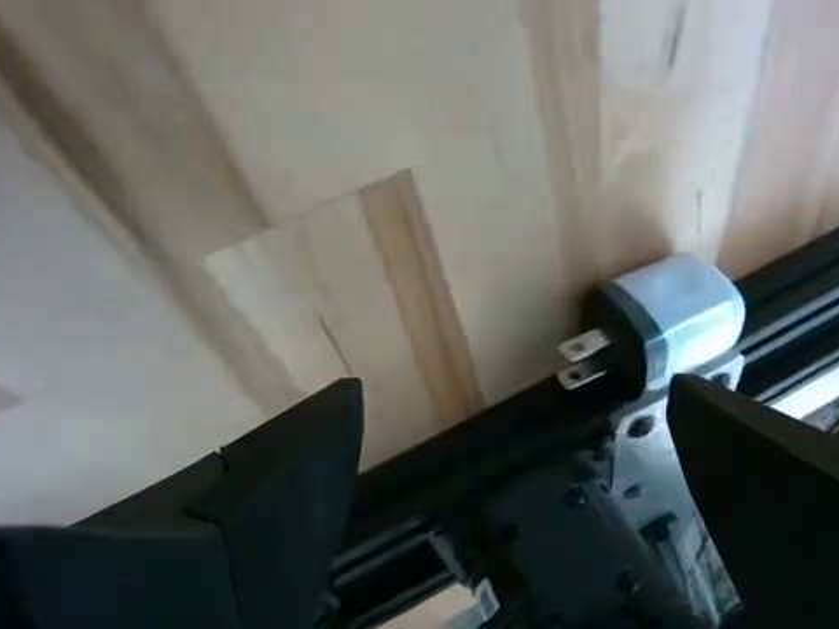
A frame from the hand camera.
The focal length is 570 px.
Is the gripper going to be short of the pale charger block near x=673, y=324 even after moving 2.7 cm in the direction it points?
yes
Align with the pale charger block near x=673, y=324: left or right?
From the hand's current position, the pale charger block near x=673, y=324 is to the right.
